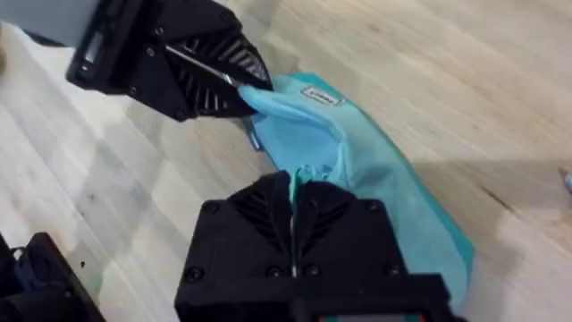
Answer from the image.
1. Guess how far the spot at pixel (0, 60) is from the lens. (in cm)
49.3 cm.
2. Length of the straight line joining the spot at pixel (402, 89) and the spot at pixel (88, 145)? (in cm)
37.8 cm.
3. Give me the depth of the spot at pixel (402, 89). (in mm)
280 mm.
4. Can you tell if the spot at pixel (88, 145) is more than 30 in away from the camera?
No.
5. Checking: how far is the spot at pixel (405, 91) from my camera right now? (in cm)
27.9 cm.
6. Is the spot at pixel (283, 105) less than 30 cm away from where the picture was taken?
Yes.
